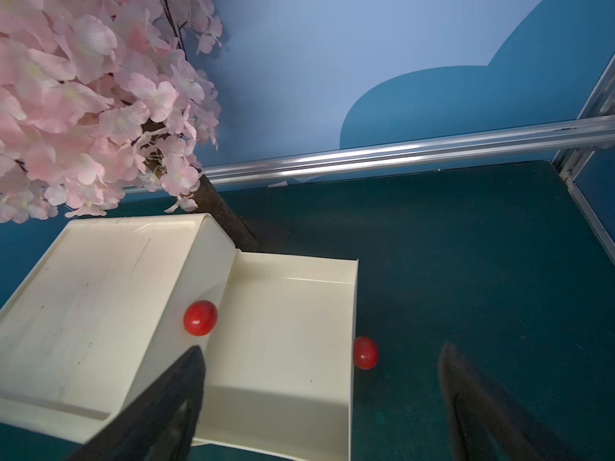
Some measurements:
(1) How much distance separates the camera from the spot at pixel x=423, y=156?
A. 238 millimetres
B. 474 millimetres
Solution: B.
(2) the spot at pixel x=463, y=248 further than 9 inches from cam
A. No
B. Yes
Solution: B.
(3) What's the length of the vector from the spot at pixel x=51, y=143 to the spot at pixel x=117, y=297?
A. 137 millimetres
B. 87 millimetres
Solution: A.
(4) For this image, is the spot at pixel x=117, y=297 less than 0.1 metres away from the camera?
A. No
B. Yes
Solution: A.
